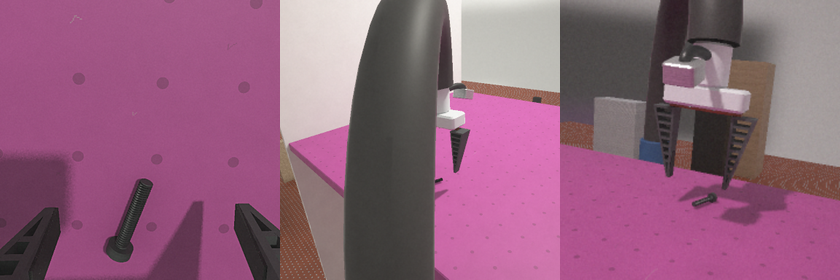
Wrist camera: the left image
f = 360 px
[request] How far is the bolt laterally from where the fingertips are? (Unit: centimeters) Use signs: + is right.
[reply] -1.4
[request] In the tool frame, what's the up-or-down component of the offset to the bolt from the tool axis? (Unit: centimeters) Count down as positive.
[reply] 3.7
[request] Tell me how much farther the gripper must advance to line up with the bolt. (Unit: centimeters)
[reply] 3.1
